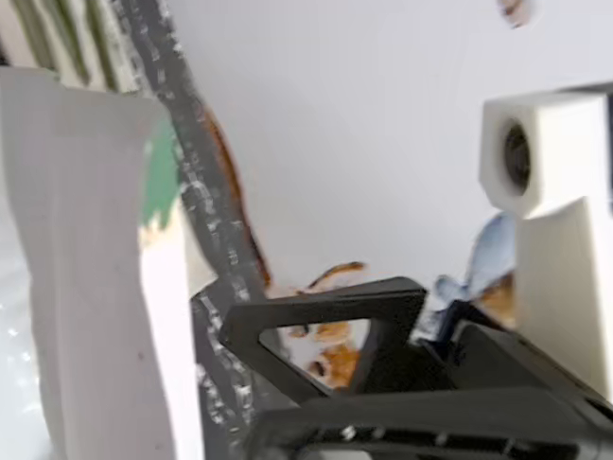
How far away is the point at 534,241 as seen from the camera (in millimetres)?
202

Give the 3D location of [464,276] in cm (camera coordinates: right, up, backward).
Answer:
(14.6, -4.5, -64.8)

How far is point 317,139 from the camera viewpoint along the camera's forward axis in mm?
660

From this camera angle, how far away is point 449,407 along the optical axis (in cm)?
17.1

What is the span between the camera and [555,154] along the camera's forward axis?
0.593 feet

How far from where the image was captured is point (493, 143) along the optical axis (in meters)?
0.205

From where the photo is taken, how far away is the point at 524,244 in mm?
206

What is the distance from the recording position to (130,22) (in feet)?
1.755

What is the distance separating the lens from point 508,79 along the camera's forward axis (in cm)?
60.4

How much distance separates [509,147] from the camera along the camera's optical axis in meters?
0.200
